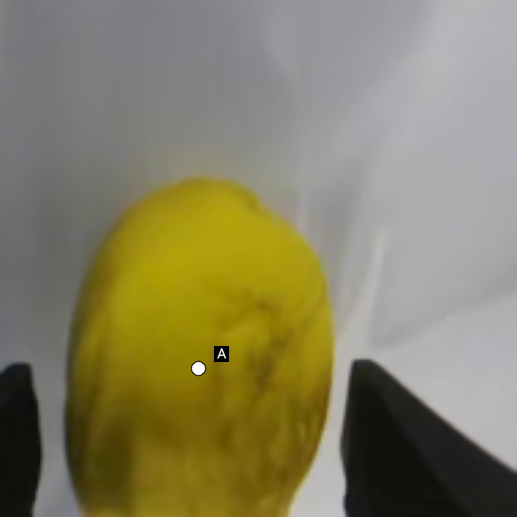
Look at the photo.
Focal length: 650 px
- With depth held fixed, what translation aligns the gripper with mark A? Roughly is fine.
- The offset is 0 centimetres to the right and 2 centimetres up.
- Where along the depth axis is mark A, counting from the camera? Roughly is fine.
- 10 centimetres.
